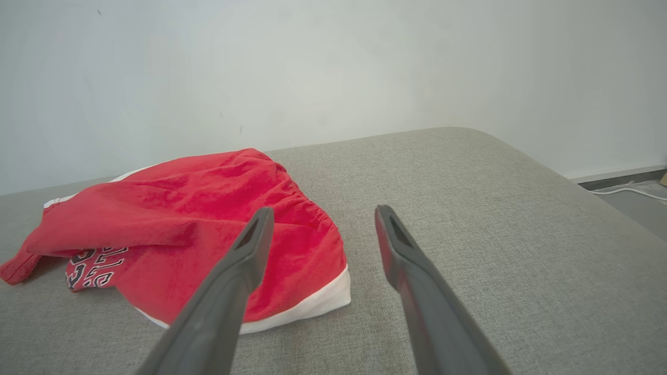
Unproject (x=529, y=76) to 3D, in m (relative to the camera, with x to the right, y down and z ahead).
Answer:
(0.398, -0.273, 0.515)

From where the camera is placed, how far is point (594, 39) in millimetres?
483

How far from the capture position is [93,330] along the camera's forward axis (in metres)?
0.17

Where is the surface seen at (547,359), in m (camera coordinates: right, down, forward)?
(0.118, 0.084, 0.138)

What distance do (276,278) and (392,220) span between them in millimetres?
91

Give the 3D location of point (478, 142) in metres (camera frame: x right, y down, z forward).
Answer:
(0.205, -0.095, 0.368)

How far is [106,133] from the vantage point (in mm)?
504

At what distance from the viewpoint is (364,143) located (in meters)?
0.39

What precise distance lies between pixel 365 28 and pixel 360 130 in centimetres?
18.5

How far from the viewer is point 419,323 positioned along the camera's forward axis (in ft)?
0.22

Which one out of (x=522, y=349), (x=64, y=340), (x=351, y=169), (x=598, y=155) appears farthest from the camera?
(x=598, y=155)

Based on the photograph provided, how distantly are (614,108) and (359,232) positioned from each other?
0.76 m

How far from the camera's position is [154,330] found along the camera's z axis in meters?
0.17

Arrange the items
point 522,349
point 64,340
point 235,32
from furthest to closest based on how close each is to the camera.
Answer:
1. point 235,32
2. point 64,340
3. point 522,349

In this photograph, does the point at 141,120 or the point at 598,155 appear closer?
the point at 141,120

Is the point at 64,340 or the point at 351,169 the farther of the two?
the point at 351,169

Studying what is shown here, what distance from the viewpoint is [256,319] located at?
0.14 metres

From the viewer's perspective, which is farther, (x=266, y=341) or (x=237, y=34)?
(x=237, y=34)

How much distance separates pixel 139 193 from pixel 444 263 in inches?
10.10

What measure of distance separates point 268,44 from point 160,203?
38.5 centimetres

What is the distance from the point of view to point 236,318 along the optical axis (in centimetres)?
7.4

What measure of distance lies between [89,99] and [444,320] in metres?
0.69

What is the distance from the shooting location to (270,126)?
53.6 centimetres
